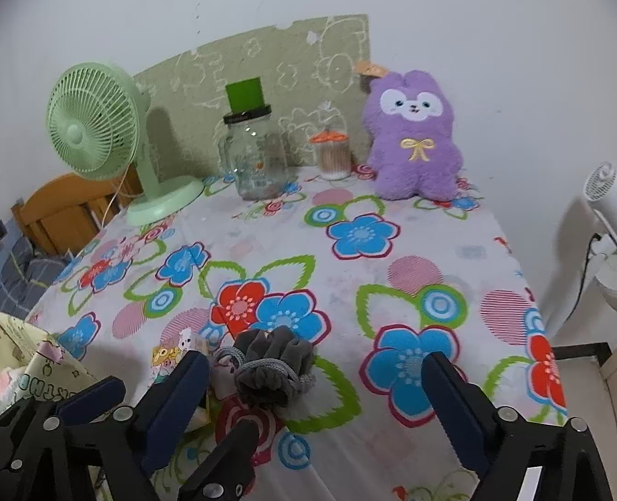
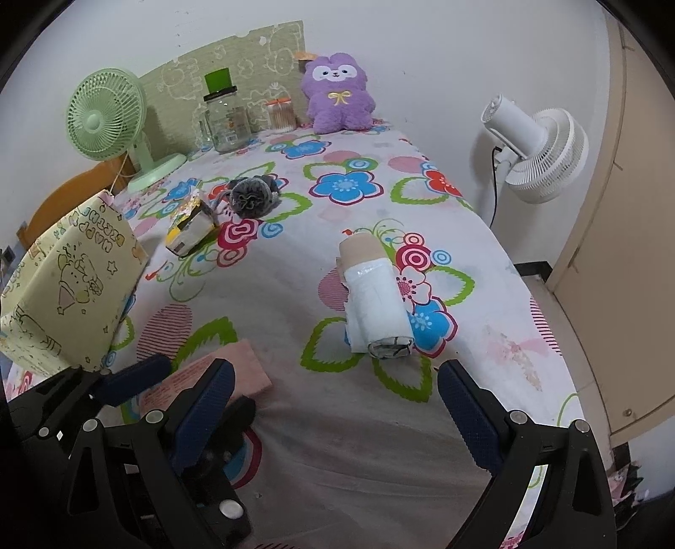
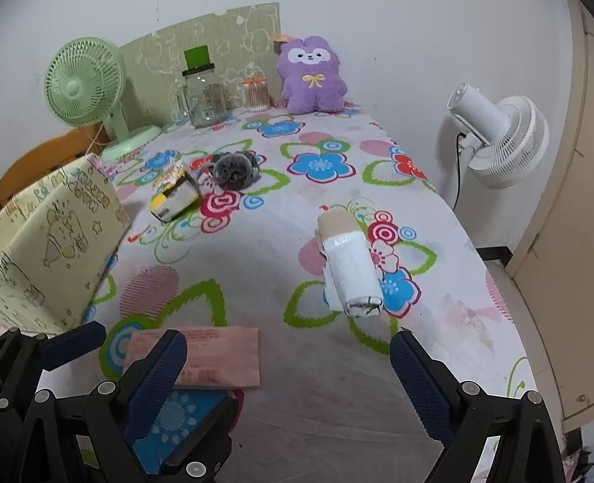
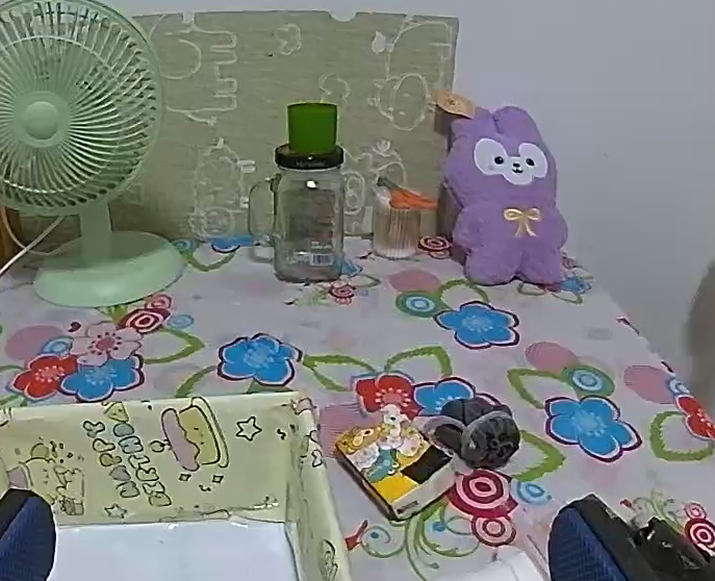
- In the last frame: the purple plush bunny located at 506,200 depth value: 70cm
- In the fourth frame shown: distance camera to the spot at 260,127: 76cm
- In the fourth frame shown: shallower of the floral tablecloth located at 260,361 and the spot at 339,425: The spot at 339,425
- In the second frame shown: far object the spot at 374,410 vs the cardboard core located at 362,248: The cardboard core located at 362,248
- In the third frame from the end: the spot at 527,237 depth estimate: 88cm
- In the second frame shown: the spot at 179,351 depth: 15cm
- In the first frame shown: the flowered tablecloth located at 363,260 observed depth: 28cm
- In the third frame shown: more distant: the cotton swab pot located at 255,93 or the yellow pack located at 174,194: The cotton swab pot
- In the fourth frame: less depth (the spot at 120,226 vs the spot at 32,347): The spot at 32,347
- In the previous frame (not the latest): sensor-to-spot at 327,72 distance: 46cm
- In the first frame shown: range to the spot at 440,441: 13cm
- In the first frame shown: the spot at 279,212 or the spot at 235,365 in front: The spot at 235,365
